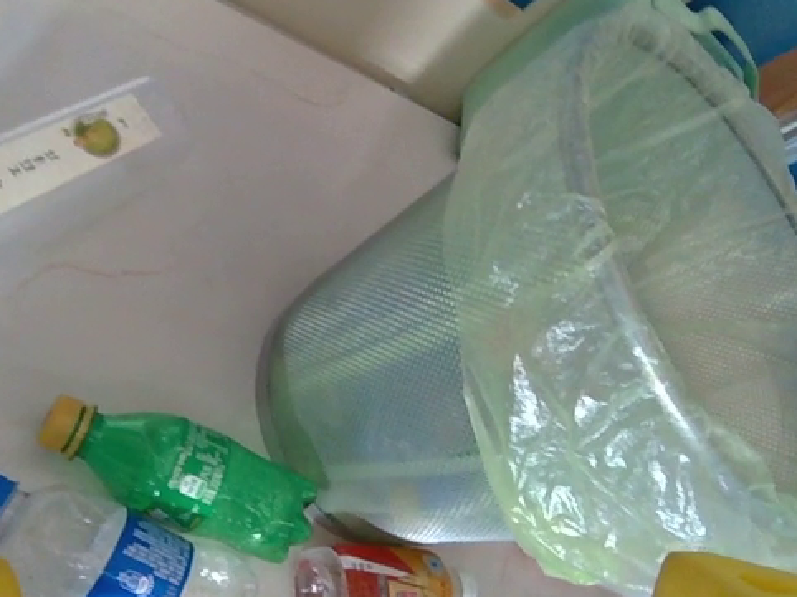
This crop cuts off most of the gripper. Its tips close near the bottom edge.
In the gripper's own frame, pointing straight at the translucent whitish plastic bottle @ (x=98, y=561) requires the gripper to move down.
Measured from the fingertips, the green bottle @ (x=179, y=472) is 265 mm away.
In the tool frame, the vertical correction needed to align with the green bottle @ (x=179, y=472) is 137 mm down.
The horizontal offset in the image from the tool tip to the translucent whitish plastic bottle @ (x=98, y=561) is 111 mm to the left.
